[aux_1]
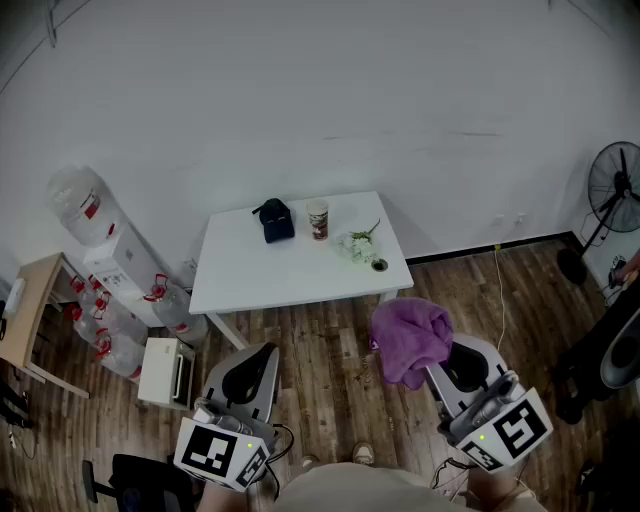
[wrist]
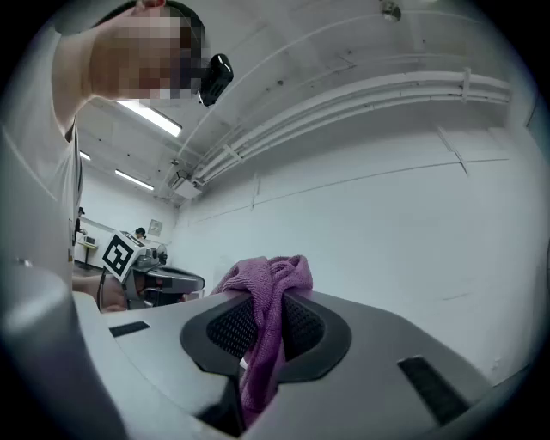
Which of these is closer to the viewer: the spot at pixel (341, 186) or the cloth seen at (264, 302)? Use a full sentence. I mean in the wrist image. Out of the spot at pixel (341, 186) and the cloth seen at (264, 302), closest to the camera is the cloth seen at (264, 302).
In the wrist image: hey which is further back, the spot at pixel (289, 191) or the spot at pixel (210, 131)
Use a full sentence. Between the spot at pixel (289, 191) and the spot at pixel (210, 131), the object deeper in the scene is the spot at pixel (210, 131).
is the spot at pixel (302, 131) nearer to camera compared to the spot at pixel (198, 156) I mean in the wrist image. Yes.
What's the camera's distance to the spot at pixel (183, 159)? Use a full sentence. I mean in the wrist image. The estimated depth of the spot at pixel (183, 159) from the camera is 2.30 m.
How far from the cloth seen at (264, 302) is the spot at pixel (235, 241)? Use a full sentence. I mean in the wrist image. Taking depth into account, the spot at pixel (235, 241) and the cloth seen at (264, 302) are 1.84 m apart.
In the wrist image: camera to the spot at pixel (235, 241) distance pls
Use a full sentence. From the lens, the spot at pixel (235, 241) is about 1.82 m away.
